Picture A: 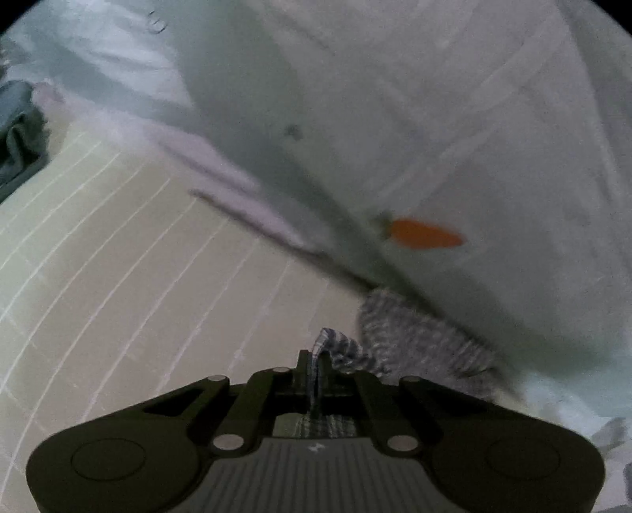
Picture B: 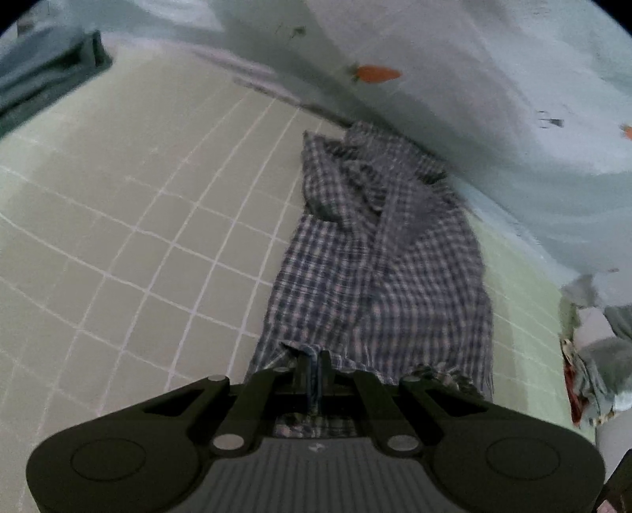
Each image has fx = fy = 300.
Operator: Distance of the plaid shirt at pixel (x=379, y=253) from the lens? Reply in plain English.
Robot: It's about 26.8 centimetres away.
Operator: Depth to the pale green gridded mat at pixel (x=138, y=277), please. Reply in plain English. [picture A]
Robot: The pale green gridded mat at pixel (x=138, y=277) sits about 21.6 centimetres away.
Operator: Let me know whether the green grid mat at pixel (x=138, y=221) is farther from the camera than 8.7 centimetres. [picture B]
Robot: Yes.
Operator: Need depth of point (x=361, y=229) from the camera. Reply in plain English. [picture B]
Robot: It's 27.3 centimetres away.
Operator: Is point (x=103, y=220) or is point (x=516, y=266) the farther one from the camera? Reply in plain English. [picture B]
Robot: Looks like point (x=516, y=266).
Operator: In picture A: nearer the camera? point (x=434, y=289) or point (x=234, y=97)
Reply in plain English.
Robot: Point (x=234, y=97) is nearer.
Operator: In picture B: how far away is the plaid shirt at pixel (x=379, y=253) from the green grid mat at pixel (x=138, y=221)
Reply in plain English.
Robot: Approximately 21.7 centimetres.
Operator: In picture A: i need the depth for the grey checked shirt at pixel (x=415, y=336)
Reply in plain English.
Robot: Roughly 27.9 centimetres from the viewpoint.
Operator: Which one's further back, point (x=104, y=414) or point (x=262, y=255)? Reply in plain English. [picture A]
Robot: Point (x=262, y=255) is deeper.
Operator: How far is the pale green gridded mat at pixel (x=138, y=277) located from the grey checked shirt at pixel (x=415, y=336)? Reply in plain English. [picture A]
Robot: The distance is about 26.2 centimetres.
